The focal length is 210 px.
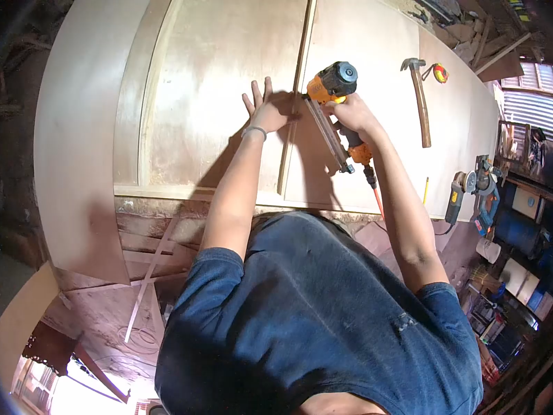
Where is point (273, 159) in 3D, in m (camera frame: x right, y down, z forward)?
(-0.010, -0.134, 0.591)

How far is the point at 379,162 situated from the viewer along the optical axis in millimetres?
335

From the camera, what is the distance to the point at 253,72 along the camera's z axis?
0.491 m

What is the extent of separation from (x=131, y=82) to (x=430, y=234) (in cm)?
81.4

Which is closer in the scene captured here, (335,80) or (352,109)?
(335,80)

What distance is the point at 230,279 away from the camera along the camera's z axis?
0.264 metres

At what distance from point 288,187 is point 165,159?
0.362m

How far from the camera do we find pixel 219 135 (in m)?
0.540

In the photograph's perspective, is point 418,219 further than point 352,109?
No

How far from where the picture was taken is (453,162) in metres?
0.688

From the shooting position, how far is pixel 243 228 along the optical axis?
1.140 feet

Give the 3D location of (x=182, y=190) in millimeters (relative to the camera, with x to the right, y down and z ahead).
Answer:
(-255, -46, 535)

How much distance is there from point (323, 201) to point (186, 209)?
432 millimetres

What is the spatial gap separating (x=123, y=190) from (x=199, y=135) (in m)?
0.271

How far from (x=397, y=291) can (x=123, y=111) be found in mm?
774

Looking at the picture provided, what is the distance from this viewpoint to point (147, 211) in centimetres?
61.4

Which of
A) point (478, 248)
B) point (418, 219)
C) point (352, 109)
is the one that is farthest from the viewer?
point (478, 248)

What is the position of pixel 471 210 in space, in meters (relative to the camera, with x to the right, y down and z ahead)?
(1.081, 0.007, 0.805)

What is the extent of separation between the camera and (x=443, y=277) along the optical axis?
0.247 metres

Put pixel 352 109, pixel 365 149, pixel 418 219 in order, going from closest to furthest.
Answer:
pixel 418 219, pixel 352 109, pixel 365 149

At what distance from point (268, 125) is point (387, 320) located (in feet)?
1.489

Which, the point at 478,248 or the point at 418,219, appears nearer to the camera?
the point at 418,219

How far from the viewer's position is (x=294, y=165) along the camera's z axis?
572 millimetres
